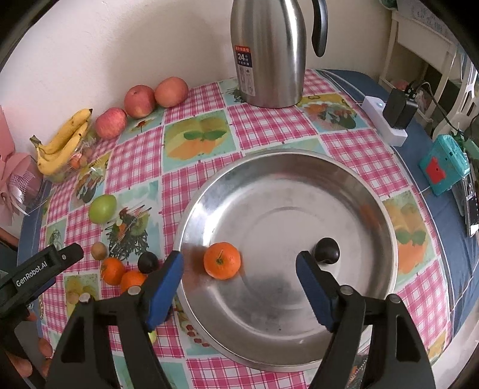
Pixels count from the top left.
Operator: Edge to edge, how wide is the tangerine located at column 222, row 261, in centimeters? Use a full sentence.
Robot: To grasp the tangerine located at column 222, row 261, the gripper must open about 3.8cm.
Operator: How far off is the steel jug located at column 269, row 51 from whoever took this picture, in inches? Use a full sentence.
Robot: In this image, the depth of the steel jug located at column 269, row 51 is roughly 7.9in.
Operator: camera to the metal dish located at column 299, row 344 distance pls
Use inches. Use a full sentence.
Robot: The distance between the lens and the metal dish located at column 299, row 344 is 5.4in.
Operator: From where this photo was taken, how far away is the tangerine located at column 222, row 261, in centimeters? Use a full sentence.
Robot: The depth of the tangerine located at column 222, row 261 is 16.7cm.
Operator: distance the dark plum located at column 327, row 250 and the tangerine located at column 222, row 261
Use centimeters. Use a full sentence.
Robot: Measured point to point, the dark plum located at column 327, row 250 and the tangerine located at column 222, row 261 are 10.4cm apart.
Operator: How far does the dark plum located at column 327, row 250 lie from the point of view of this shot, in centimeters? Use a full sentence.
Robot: Seen from the camera, the dark plum located at column 327, row 250 lies at a depth of 16.5cm.
